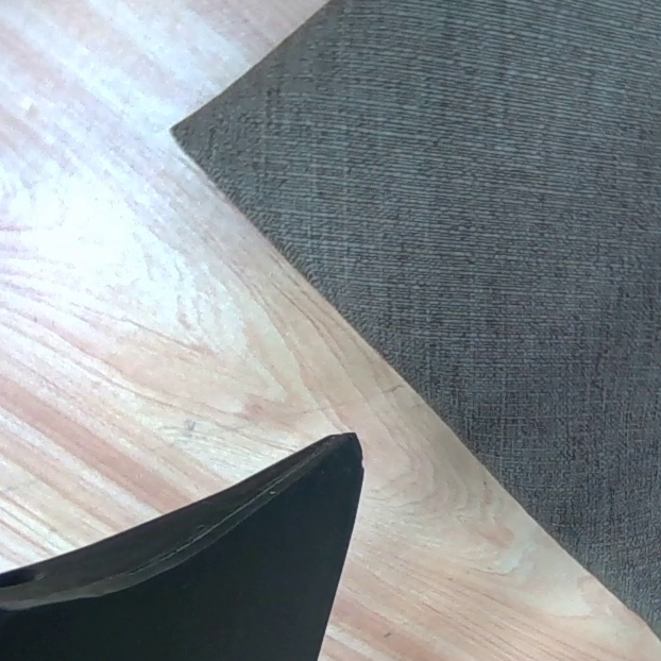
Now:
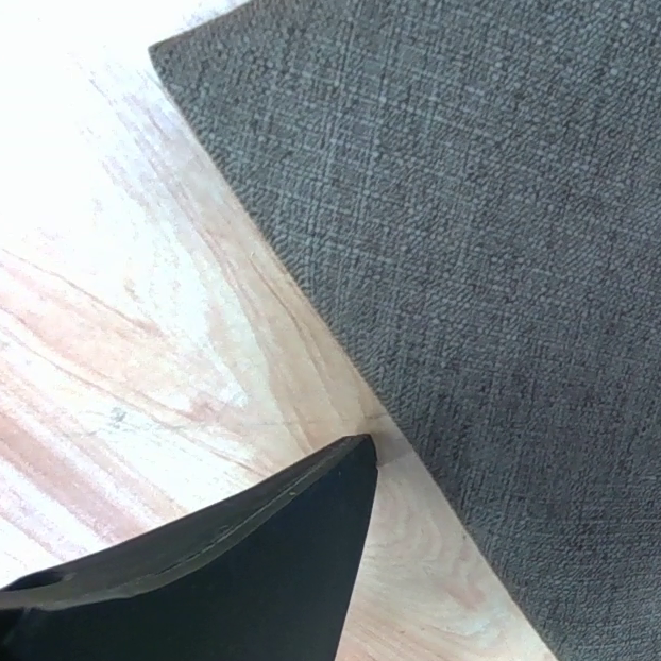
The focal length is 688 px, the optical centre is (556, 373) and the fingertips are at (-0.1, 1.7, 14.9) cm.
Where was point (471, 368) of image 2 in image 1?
[451, 319]
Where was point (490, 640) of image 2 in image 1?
[527, 574]
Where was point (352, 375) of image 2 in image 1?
[364, 356]
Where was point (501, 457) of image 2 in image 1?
[490, 388]
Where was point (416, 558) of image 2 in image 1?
[448, 509]
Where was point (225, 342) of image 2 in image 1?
[262, 350]
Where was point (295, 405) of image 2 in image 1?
[326, 392]
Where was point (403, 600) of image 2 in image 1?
[445, 549]
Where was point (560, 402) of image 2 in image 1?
[530, 338]
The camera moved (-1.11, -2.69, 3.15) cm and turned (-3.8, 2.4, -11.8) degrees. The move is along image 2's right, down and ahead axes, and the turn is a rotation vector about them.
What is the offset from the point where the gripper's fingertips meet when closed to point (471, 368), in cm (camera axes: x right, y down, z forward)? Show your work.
Match in image 1: (451, 319)
Lens distortion: small
With the camera's turn undone = (451, 319) rotated by (3.8, -2.4, 11.8) degrees = (439, 249)
Shift in y = 249 - 368 = -119 px
Pixels from centre = 249 - 373 = -124 px
Depth = (focal length * move down - pixels from centre * move ahead) / shift = (688 * (-2.69) - (-124) * 3.15) / (-119) = (-1850.72 - (-390.6)) / (-119) = -1460.12 / (-119) = 12.3 cm
Right of the camera = (x - centre x) * depth / focal length = (471 - 556) * 12.3 / 688 = -1.5 cm
Down from the camera = (y - centre y) * depth / focal length = (368 - 373) * 12.3 / 688 = -0.1 cm
Offset = (right, down, depth) - fingertips = (-1.5, -0.1, 12.3) - (-0.1, 1.7, 14.9) = (-1.4, -1.8, -2.6) cm
Would closing now pinch that exact spot? no
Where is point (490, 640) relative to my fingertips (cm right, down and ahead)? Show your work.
Match in image 1: (527, 574)
Lens distortion: small
With the camera's turn undone = (527, 574) rotated by (3.8, -2.4, 11.8) degrees = (464, 513)
Shift in y = 513 - 640 = -127 px
Pixels from centre = 513 - 373 = 140 px
Depth = (focal length * move down - pixels from centre * move ahead) / shift = (688 * (-2.69) - 140 * 3.15) / (-127) = (-1850.72 - 441) / (-127) = -2291.72 / (-127) = 18.0 cm
Right of the camera = (x - centre x) * depth / focal length = (490 - 556) * 18.0 / 688 = -1.7 cm
Down from the camera = (y - centre y) * depth / focal length = (640 - 373) * 18.0 / 688 = 7.0 cm
Offset = (right, down, depth) - fingertips = (-1.7, 7.0, 18.0) - (-0.1, 1.7, 14.9) = (-1.6, 5.3, 3.1) cm
Would closing now pinch that exact spot? no
